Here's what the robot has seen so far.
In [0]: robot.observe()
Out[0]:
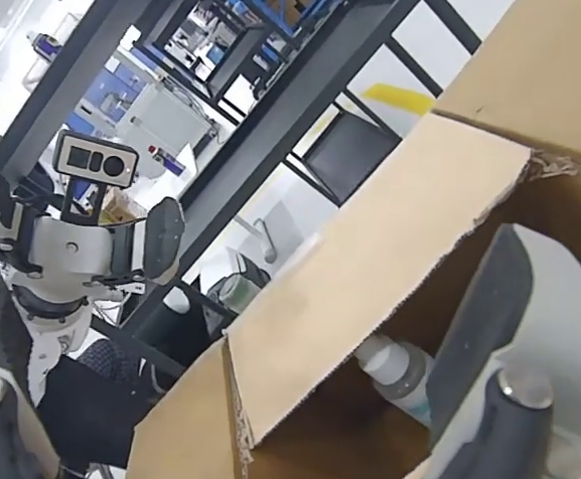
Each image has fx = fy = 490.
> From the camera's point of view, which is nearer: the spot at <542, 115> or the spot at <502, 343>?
spot at <502, 343>
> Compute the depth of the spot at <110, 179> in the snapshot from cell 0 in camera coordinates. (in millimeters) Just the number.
394
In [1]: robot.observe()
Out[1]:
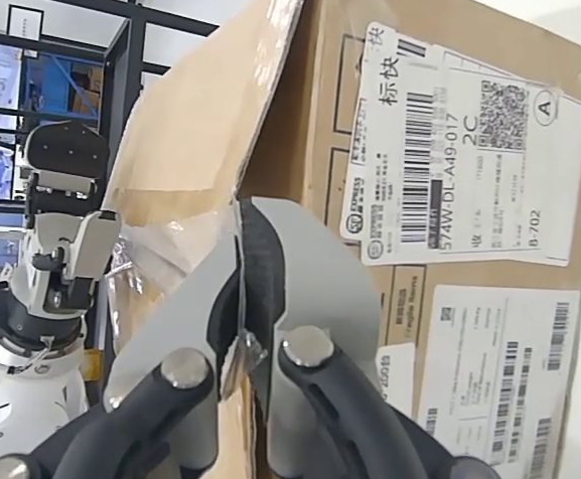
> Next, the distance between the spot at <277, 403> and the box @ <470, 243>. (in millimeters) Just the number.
140
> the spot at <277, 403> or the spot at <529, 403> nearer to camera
spot at <277, 403>
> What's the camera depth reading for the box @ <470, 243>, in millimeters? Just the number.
200
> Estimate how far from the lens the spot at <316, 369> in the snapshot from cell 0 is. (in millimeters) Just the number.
271
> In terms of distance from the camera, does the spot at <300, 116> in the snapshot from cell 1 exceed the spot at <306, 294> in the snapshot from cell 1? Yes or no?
yes
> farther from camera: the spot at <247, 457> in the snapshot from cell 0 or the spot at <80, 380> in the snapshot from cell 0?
spot at <80, 380> in the snapshot from cell 0
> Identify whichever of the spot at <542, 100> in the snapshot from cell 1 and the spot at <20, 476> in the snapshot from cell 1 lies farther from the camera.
spot at <542, 100> in the snapshot from cell 1
